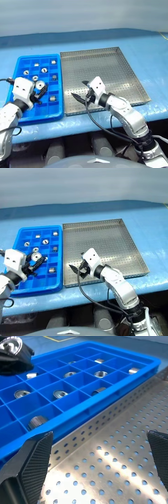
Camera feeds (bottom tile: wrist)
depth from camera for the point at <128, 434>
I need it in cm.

The point at <128, 434> appears at a camera distance of 23.3 cm.

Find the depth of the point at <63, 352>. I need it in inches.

Seen from the camera, the point at <63, 352> lies at a depth of 14.3 in.

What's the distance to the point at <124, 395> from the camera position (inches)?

From where the picture was taken, the point at <124, 395> is about 10.1 in away.

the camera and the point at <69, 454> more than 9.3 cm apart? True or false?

true

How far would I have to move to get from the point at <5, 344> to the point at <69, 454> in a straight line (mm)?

The segment joining the point at <5, 344> and the point at <69, 454> has a length of 163 mm.

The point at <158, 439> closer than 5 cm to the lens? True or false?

false

